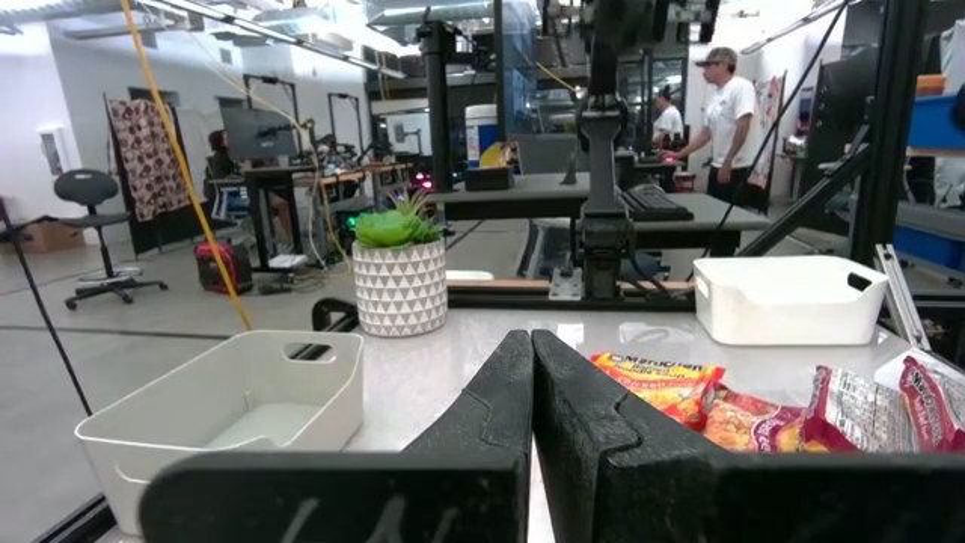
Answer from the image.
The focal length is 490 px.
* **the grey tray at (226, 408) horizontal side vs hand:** left
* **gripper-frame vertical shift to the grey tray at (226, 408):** down by 22 cm
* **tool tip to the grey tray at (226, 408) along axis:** 29 cm
